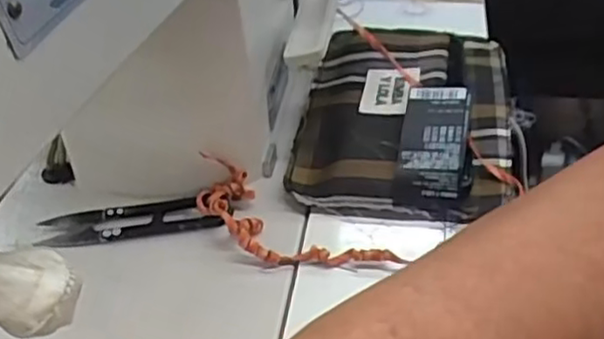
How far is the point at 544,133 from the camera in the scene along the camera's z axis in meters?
1.328

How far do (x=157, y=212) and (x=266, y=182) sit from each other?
2.57 inches

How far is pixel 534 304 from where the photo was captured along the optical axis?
0.258 meters

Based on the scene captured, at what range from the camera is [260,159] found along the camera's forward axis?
39.9cm

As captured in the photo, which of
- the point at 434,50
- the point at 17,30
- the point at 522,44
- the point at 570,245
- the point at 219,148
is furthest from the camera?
the point at 522,44

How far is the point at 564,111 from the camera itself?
4.236 ft

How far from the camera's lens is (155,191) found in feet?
1.303

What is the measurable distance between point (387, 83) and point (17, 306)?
0.316 meters

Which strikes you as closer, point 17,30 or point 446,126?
point 17,30

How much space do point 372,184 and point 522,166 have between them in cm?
13.6

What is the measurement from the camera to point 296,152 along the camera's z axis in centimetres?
40.9

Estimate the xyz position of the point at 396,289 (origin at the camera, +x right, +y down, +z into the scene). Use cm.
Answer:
(3.6, 4.6, 26.1)

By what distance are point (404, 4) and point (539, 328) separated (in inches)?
14.63

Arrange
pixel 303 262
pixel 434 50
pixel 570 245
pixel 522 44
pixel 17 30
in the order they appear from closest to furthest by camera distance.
pixel 17 30 < pixel 570 245 < pixel 303 262 < pixel 434 50 < pixel 522 44

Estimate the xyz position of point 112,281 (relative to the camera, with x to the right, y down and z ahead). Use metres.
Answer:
(-0.096, 0.056, 0.354)

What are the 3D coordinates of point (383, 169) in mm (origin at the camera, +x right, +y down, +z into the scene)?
(45, 0, 379)

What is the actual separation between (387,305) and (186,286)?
0.135 meters

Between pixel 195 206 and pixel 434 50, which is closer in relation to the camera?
pixel 195 206

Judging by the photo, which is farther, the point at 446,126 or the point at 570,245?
the point at 446,126

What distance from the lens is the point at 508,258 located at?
270mm

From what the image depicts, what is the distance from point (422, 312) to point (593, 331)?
0.072 metres

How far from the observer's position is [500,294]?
25.9cm

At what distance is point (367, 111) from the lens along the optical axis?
0.424 metres
